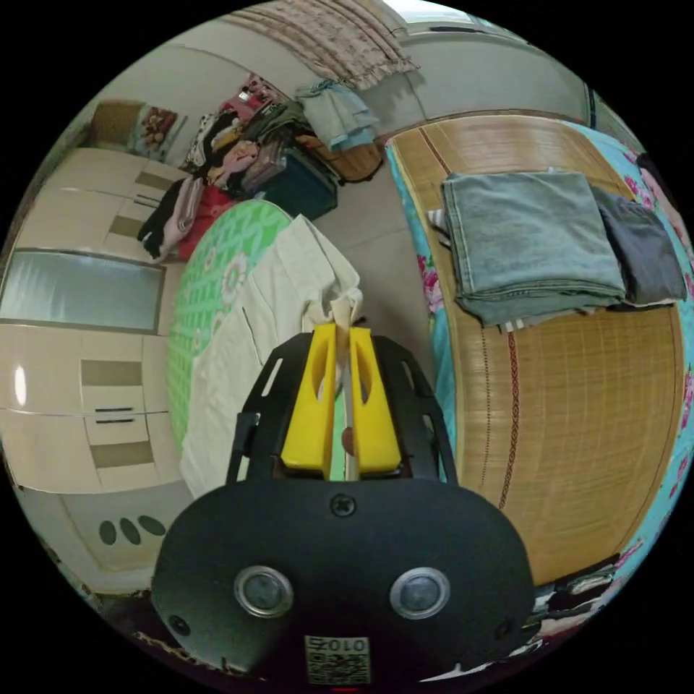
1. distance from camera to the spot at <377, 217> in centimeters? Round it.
roughly 129 centimeters
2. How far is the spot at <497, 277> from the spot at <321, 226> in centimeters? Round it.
roughly 166 centimeters
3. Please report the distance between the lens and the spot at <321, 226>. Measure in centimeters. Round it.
roughly 155 centimeters
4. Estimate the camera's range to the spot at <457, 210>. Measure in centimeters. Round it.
roughly 31 centimeters
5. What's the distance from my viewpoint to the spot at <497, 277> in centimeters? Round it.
roughly 29 centimeters
